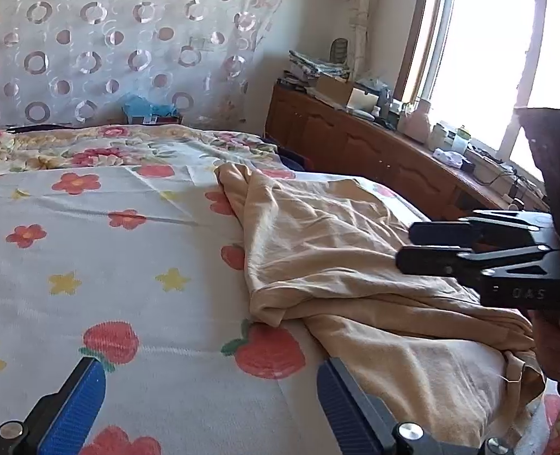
<question>Please tell me whether the point at (275,115) or the point at (151,91) is farther from the camera.</question>
<answer>The point at (275,115)</answer>
<question>What distance separates the point at (23,325) from the camera, in m?</question>
<answer>~0.148m</answer>
<question>Farther one, the point at (298,257) or the point at (80,350)?</question>
<answer>The point at (298,257)</answer>
<question>Find the depth of the point at (168,240). Report lengths in m.</question>
<answer>~0.261m</answer>
<question>Give the depth of the point at (240,277) relative to the camera. Report lengths in m.</question>
<answer>~0.248m</answer>
